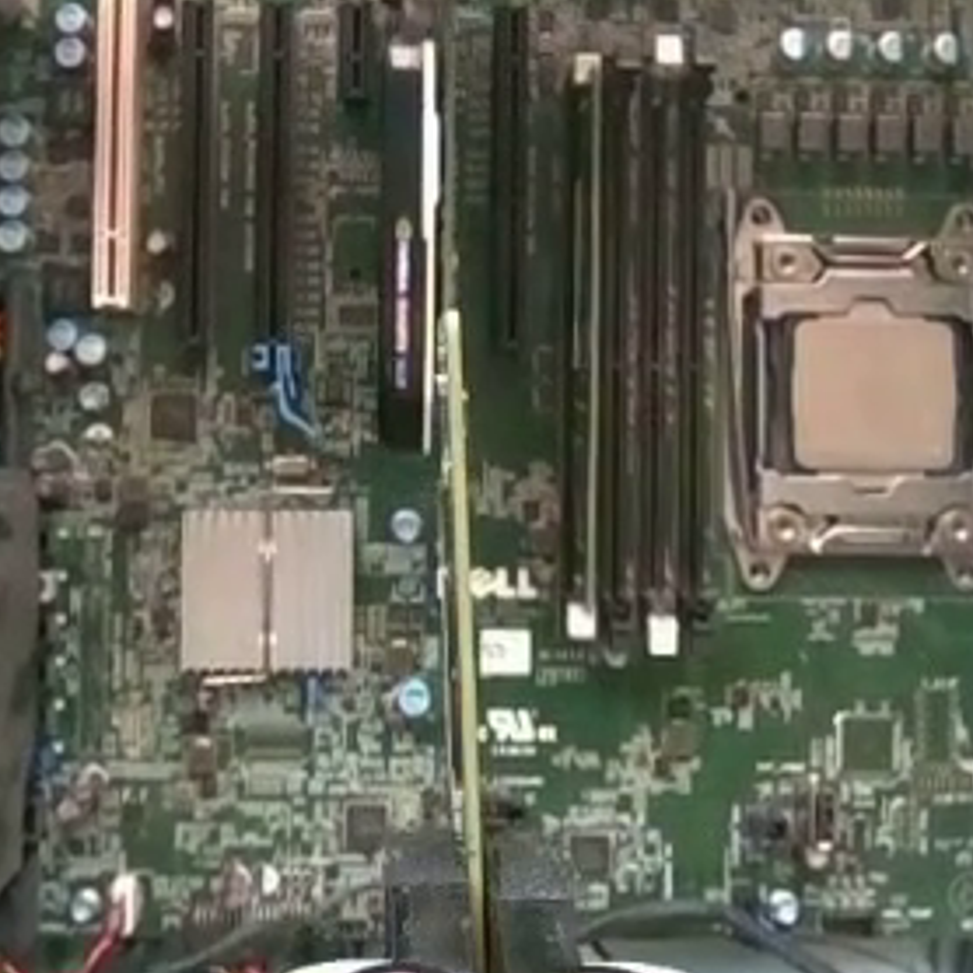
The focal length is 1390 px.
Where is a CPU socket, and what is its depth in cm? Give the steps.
Location: (869, 393)
Endpoints: (867, 237), (872, 559)
Span in the image = √((872 − 867)² + (559 − 237)²) = 322 px
Real span ≈ 8.5 cm
Depth = focal length × real span ÷ span in the image = 1390 × 8.5 ÷ 322 = 36.7 cm
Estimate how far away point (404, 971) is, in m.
0.123
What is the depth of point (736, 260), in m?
0.368
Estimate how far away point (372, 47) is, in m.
0.361
